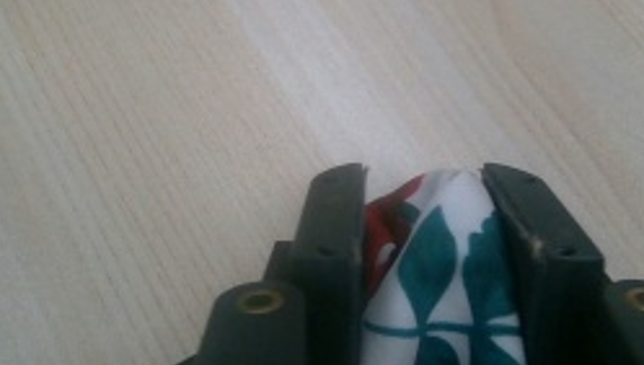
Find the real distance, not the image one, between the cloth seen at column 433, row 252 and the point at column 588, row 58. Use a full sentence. As the crow flies, the cloth seen at column 433, row 252 to the point at column 588, row 58 is 77 mm.
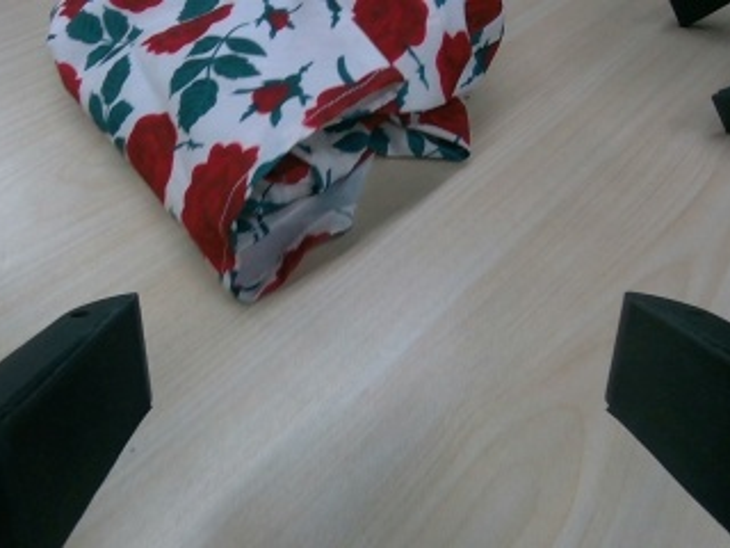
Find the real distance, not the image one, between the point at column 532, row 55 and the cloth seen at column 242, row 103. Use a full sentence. As the crow flies, the point at column 532, row 55 to the cloth seen at column 242, row 103 is 172 mm.
